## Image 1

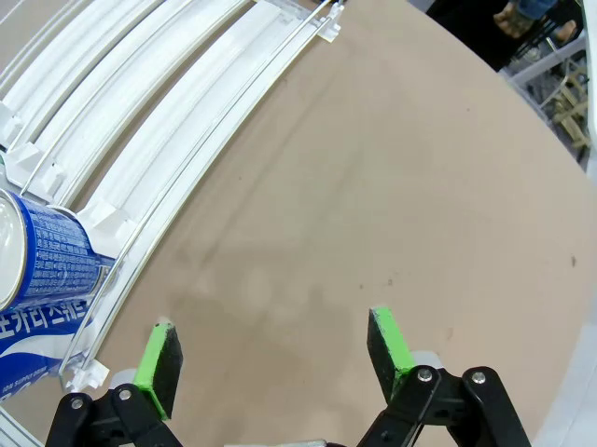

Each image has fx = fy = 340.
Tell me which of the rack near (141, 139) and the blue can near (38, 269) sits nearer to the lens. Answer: the blue can
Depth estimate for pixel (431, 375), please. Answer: 3.6 inches
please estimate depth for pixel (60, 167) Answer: 8.5 inches
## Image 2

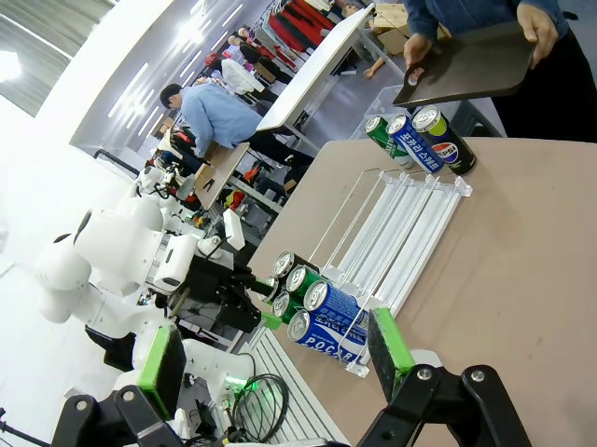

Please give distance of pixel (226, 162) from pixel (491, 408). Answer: 103.9 inches
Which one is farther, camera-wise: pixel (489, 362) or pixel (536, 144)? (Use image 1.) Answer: pixel (536, 144)
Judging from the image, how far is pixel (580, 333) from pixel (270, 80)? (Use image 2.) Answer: 169.7 inches
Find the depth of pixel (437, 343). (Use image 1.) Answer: 10.9 inches
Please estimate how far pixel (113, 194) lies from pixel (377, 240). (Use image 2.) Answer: 127.3 inches
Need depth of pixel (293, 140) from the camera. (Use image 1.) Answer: 10.7 inches
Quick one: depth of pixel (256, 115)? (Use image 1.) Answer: 10.6 inches
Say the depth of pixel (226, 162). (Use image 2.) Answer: 101.3 inches
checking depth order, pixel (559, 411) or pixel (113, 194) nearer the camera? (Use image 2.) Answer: pixel (559, 411)
